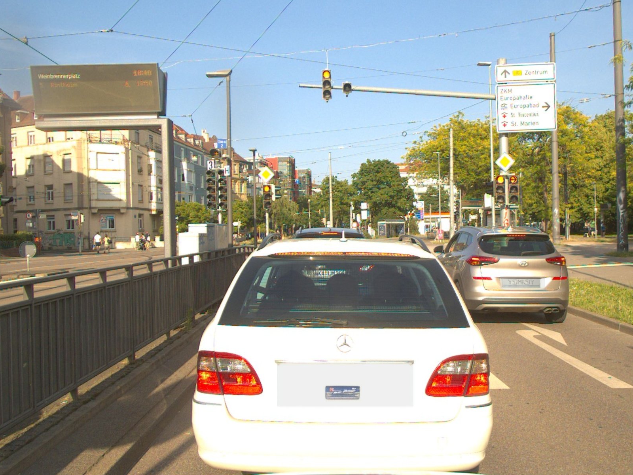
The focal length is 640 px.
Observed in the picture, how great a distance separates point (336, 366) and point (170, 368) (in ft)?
12.7

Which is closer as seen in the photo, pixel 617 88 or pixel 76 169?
pixel 617 88

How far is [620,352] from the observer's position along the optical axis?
27.0ft

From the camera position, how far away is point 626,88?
81.1 feet

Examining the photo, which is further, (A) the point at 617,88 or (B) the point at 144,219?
(B) the point at 144,219

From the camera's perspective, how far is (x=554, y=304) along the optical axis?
1029cm

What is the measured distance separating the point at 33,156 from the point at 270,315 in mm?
82665

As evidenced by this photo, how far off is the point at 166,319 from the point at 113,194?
7116 cm

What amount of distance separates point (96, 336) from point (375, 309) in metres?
2.97

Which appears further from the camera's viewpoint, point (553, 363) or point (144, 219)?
point (144, 219)

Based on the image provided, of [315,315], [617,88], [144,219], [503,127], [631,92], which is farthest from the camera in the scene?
[144,219]

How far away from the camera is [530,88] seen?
1866cm

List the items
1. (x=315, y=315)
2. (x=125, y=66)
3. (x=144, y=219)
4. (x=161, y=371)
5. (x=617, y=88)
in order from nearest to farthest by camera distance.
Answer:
(x=315, y=315)
(x=161, y=371)
(x=125, y=66)
(x=617, y=88)
(x=144, y=219)

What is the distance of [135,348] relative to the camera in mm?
6425

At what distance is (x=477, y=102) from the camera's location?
1887cm

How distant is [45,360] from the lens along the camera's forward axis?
451cm

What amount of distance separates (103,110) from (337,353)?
251 inches

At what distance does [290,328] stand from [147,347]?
445 cm

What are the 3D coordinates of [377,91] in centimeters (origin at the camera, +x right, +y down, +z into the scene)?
(185, -418, 1915)

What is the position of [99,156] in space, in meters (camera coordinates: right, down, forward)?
(-24.85, -8.86, 74.53)

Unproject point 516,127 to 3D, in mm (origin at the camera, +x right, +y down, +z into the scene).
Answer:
(5956, -3124, 18745)

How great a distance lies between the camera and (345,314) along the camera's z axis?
333cm

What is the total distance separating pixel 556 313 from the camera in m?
10.8
